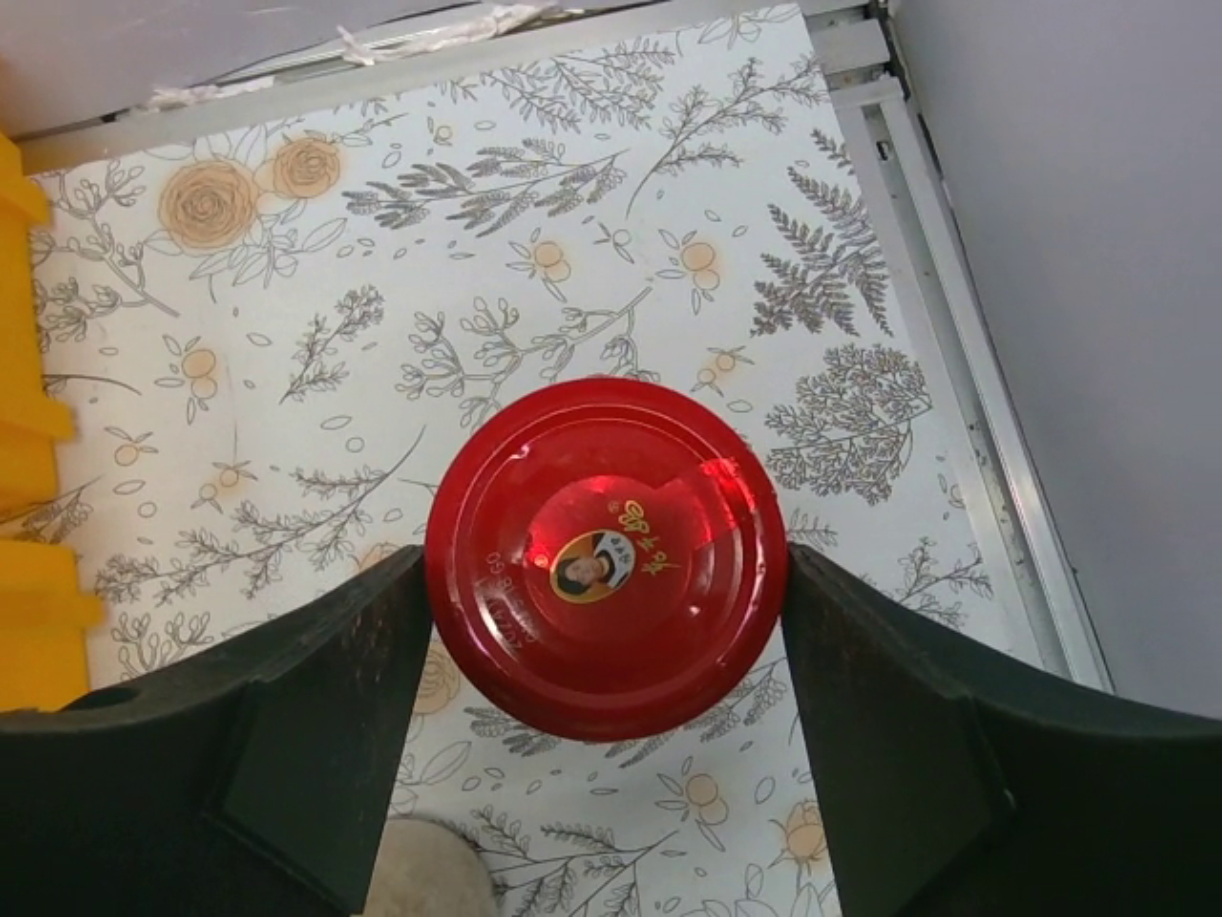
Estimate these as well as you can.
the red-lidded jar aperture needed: 0.065 meters
